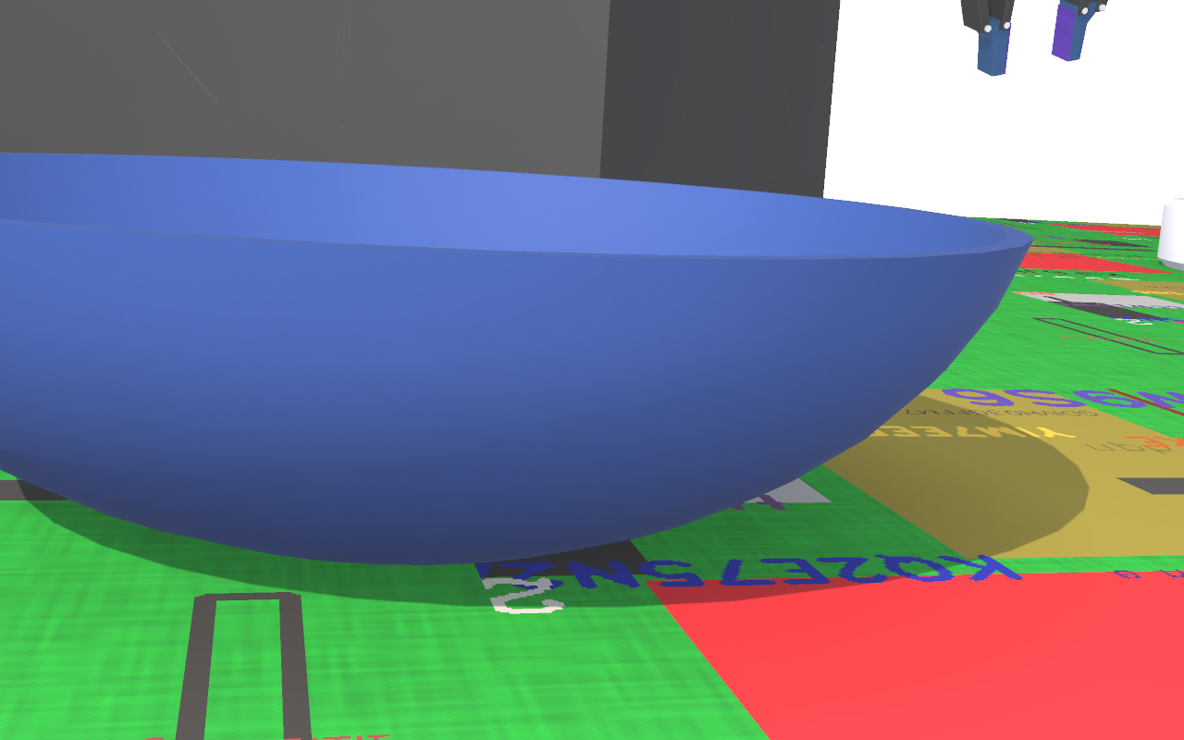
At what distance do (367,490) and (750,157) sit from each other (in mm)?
401

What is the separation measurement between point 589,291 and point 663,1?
30.1cm

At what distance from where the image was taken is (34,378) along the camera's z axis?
13.9 centimetres

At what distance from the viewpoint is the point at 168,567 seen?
17.7 cm

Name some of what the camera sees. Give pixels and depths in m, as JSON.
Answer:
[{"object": "bowl", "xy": [453, 347], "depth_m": 0.131}]

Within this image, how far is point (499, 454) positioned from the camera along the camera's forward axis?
5.63 inches

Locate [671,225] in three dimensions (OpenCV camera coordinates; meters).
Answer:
(0.016, -0.030, 0.287)

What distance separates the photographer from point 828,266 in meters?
0.141

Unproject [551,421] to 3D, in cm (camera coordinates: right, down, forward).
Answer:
(-0.4, 0.5, 14.0)

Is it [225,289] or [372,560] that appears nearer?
[225,289]

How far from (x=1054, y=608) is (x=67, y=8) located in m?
0.368

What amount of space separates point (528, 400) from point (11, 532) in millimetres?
89

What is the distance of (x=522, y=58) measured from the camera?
38.4cm

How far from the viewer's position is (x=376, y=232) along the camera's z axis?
0.966 ft

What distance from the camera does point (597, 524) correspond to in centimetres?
16.4

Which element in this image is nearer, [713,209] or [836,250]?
[836,250]

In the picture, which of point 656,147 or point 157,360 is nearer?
point 157,360

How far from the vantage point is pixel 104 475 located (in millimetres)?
152
